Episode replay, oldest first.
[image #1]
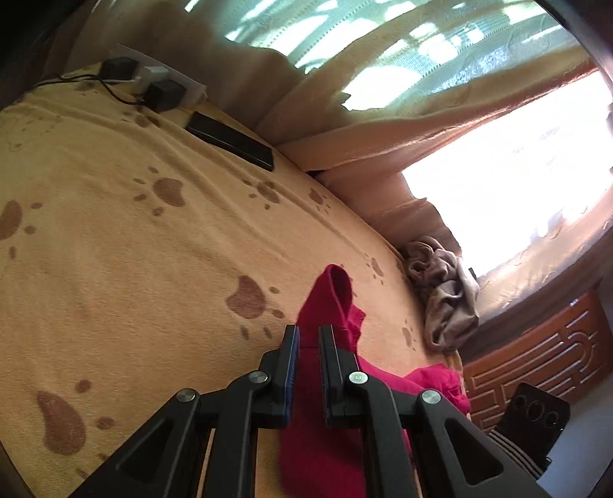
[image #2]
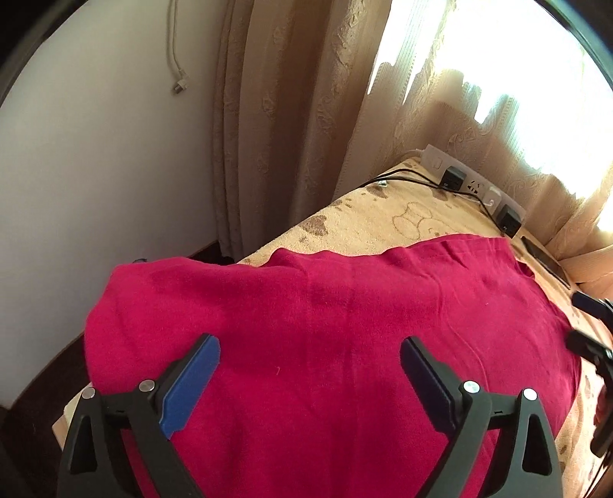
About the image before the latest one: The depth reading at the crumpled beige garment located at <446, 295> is 461 mm.
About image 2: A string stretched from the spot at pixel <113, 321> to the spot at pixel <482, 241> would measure 336 mm.
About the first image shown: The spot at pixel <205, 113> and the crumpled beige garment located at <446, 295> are 606 mm apart.
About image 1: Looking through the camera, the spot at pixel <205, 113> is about 319 mm away.
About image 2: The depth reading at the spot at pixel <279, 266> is 149 mm.
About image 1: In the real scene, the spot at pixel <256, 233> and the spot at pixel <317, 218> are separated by 149 mm, point to point.
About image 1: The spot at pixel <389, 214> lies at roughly 554 mm from the camera.
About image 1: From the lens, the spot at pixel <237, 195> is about 279 mm away.
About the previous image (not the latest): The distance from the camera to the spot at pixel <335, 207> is 471 mm.
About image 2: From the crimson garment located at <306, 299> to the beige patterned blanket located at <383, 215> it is 164 mm.
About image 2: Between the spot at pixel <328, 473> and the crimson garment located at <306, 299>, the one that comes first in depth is the spot at pixel <328, 473>.
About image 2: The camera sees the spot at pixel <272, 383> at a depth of 105 mm.
